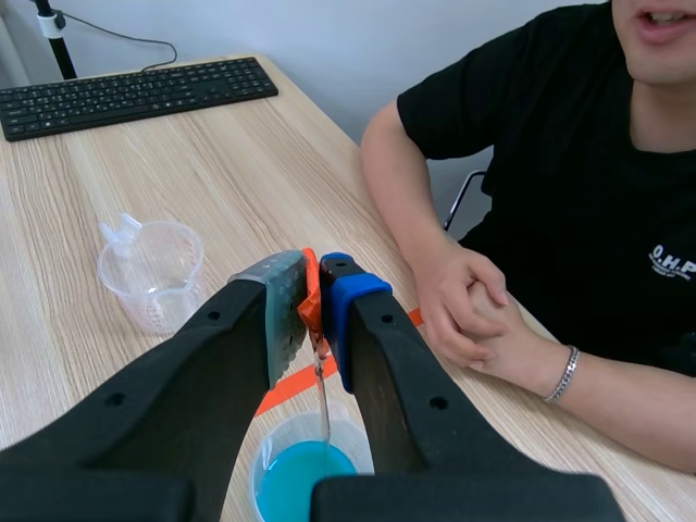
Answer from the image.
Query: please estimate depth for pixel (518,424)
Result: About 17.1 inches.
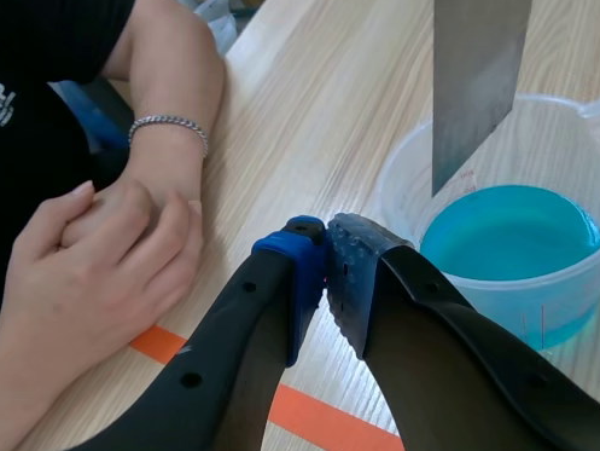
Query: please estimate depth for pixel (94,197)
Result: About 12.7 inches.
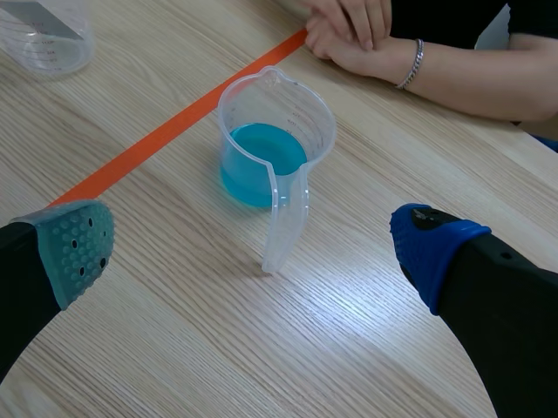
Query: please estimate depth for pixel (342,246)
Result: About 12.7 inches.
